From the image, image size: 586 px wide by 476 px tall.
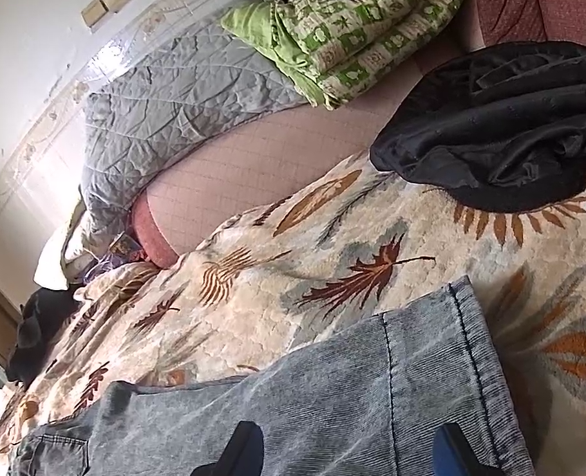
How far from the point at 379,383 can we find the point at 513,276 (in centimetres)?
12.2

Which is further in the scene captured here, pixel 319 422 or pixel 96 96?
pixel 96 96

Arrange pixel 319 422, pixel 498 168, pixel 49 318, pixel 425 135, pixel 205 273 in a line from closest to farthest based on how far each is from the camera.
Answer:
pixel 319 422
pixel 498 168
pixel 425 135
pixel 205 273
pixel 49 318

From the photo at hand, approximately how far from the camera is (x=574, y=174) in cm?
28.8

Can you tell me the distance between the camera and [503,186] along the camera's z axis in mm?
322

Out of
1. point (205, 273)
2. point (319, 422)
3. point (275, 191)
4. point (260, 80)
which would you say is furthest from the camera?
point (275, 191)

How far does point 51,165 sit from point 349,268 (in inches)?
46.13

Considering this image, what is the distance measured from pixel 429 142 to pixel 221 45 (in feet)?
1.78

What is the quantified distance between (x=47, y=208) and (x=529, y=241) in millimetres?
1402

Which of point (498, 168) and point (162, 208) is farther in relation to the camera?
point (162, 208)

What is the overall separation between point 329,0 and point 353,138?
0.873 ft

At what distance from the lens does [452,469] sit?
81 millimetres

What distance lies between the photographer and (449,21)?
0.64 metres

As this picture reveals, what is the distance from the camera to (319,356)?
261 millimetres

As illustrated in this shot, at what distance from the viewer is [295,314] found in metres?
0.36

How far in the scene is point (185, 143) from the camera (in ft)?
2.59

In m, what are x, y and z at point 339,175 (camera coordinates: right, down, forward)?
(0.077, -0.110, 0.677)

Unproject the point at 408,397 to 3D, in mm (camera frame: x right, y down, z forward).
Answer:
(62, 85, 193)

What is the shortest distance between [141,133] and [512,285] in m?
0.77

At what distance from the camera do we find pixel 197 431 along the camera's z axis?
10.69 inches

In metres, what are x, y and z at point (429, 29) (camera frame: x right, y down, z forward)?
(0.218, -0.378, 0.598)

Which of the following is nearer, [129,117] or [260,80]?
[260,80]

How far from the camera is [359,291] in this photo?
1.120 feet
